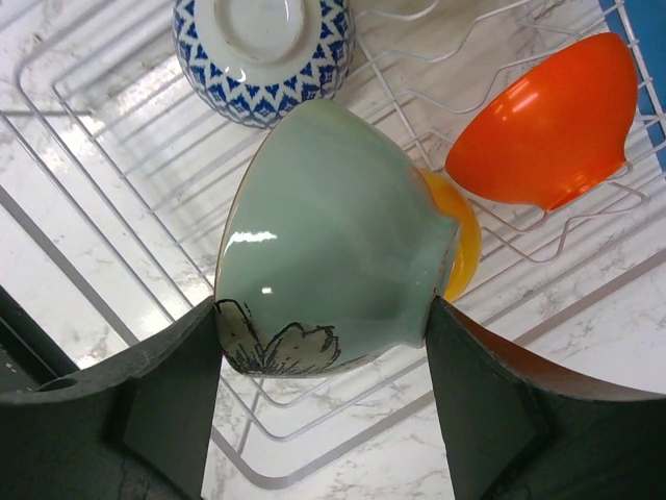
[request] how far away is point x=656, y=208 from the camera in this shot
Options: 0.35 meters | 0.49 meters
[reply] 0.35 meters
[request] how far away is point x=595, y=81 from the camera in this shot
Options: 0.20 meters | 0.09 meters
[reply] 0.20 meters
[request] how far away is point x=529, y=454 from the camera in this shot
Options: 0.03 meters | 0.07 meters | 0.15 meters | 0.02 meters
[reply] 0.07 meters
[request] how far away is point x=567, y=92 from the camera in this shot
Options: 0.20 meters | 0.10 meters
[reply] 0.20 meters
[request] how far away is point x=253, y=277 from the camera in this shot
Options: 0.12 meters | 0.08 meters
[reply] 0.12 meters
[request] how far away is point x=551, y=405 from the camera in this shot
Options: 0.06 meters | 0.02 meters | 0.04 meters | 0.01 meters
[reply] 0.06 meters
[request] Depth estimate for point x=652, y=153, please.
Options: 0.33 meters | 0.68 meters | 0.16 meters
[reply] 0.33 meters
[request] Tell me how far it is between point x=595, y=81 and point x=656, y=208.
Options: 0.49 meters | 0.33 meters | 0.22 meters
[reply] 0.22 meters
